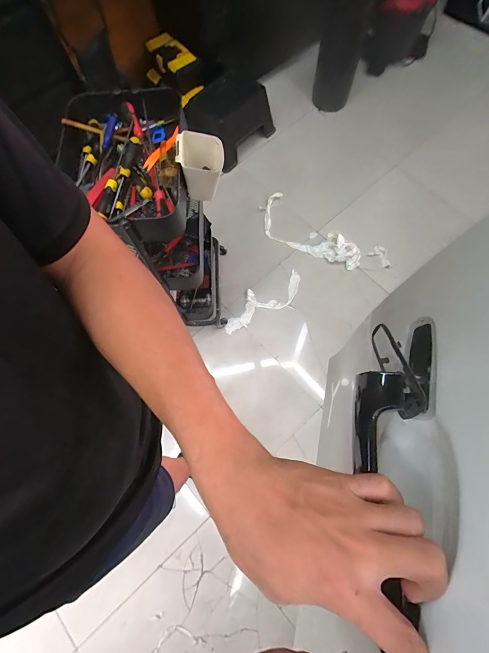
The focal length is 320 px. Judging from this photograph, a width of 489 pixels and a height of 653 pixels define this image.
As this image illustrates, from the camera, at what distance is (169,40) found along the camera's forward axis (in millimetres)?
1768

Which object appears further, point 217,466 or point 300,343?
point 300,343

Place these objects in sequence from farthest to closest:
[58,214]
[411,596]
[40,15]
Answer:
[40,15] > [58,214] > [411,596]

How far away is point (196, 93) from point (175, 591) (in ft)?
7.663

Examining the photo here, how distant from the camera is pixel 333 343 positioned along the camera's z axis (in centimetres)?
140.4

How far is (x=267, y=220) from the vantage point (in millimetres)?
1672

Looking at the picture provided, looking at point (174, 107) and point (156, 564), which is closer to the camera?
point (174, 107)

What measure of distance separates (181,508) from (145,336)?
4.028 feet

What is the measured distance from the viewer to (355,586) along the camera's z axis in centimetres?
18.4

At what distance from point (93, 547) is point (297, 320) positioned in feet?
3.992

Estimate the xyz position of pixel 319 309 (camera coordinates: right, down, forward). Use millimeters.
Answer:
(349, -81, 1479)

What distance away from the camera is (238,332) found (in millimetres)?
1473

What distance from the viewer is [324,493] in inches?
8.64

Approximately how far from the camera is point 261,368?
148.2 centimetres

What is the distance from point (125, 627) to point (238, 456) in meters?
1.320

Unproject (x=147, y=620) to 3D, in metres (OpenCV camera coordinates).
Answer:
(-0.337, 1.018, 1.092)

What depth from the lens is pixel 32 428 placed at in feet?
0.688

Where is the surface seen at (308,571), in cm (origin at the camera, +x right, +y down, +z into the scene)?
(3.9, 14.7, 19.0)

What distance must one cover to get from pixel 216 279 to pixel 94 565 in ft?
3.943

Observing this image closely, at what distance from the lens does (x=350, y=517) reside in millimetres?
206

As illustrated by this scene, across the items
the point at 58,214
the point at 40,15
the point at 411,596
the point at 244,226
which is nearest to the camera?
the point at 411,596

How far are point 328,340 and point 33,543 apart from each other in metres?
1.297

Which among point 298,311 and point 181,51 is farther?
point 181,51
